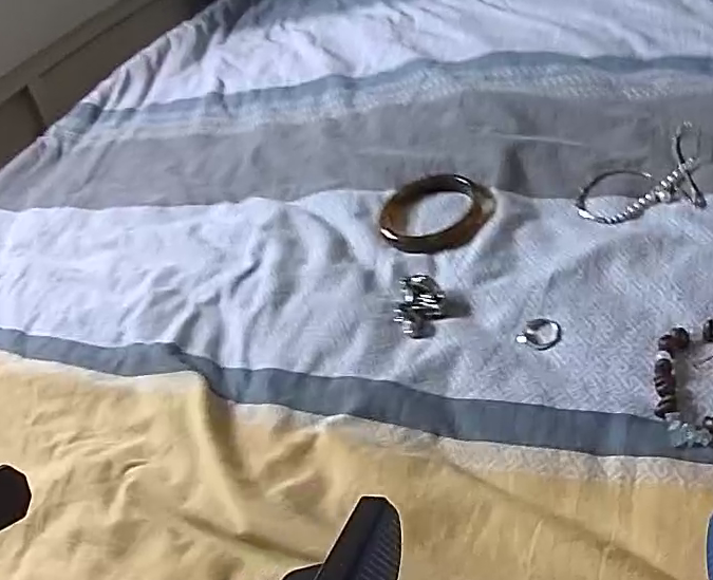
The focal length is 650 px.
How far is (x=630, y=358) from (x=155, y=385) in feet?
0.935

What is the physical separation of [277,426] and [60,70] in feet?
5.418

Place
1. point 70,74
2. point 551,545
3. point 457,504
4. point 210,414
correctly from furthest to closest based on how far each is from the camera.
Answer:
point 70,74 > point 210,414 > point 457,504 > point 551,545

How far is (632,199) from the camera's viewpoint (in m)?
0.390

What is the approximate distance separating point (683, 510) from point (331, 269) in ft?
0.883

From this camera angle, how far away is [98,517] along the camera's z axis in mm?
332

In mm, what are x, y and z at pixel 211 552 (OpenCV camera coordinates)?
(-75, 120, 289)

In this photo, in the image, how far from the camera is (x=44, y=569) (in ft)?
1.046

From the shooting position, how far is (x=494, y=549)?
24.4cm

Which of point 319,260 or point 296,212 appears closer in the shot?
point 319,260

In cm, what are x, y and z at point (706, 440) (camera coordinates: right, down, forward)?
(14.7, 6.4, 24.4)

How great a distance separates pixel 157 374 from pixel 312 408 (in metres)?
0.127

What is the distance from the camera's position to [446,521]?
26.1cm

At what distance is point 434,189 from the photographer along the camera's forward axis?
0.464 m

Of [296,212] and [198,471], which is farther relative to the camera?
[296,212]

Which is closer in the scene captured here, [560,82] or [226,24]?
[560,82]

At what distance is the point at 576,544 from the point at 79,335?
0.403 m

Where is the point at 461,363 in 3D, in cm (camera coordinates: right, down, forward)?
(5.4, 3.8, 33.2)

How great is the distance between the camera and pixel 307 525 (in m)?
0.279

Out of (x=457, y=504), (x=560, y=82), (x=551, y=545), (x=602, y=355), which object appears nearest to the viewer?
(x=551, y=545)

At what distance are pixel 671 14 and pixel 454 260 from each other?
18.75 inches

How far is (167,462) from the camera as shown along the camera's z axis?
0.344 meters

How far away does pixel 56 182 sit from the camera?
795 mm
